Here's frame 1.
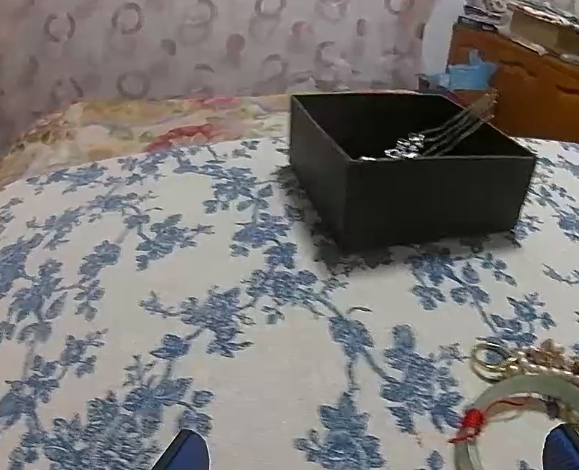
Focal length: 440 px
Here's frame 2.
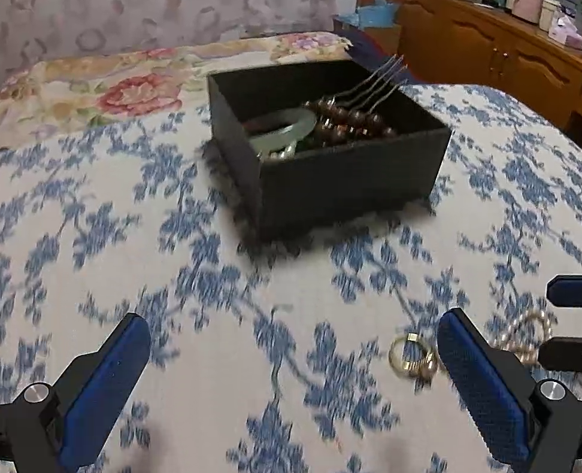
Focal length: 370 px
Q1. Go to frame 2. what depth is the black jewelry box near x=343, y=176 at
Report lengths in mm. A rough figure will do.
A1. Roughly 201 mm from the viewpoint.

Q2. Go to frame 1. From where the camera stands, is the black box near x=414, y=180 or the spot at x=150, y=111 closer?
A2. Pretty sure it's the black box near x=414, y=180.

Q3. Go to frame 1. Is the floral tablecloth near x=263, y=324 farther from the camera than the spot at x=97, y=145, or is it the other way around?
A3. It's the spot at x=97, y=145.

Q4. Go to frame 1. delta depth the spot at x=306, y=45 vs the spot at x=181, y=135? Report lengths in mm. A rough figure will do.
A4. Just about 848 mm.

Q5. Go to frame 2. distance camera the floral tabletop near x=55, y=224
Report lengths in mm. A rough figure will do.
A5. Around 215 mm.

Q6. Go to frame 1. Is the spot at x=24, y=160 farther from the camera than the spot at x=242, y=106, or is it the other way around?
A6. The spot at x=242, y=106 is deeper.

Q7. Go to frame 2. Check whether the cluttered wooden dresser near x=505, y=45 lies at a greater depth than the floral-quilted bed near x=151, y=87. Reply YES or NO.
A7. YES

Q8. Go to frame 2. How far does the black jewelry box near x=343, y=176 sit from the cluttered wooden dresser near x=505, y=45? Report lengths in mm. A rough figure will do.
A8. Just about 1473 mm.

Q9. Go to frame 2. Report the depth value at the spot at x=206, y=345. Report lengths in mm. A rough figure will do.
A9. 169 mm.

